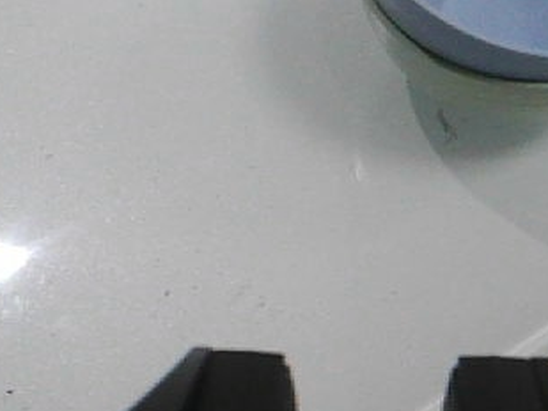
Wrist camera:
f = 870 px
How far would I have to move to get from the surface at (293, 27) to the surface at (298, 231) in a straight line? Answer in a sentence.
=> In the real scene, the surface at (293, 27) and the surface at (298, 231) are separated by 102 millimetres, point to point.
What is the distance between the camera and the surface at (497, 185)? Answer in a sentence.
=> The scene depth at the surface at (497, 185) is 345 millimetres.
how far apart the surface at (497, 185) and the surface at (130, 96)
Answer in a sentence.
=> The surface at (130, 96) lies at a distance from the surface at (497, 185) of about 159 millimetres.
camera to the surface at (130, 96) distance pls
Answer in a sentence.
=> The distance between the lens and the surface at (130, 96) is 380 millimetres.
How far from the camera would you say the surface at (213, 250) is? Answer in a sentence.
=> Relative to the camera, the surface at (213, 250) sits at a depth of 342 millimetres.
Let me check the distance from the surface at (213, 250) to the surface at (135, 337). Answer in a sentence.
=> The surface at (213, 250) and the surface at (135, 337) sit about 44 millimetres from each other.
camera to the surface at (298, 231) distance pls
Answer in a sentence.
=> The z-distance from the camera to the surface at (298, 231) is 343 millimetres.
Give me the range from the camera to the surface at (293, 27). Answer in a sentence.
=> From where the picture was taken, the surface at (293, 27) is about 392 millimetres away.
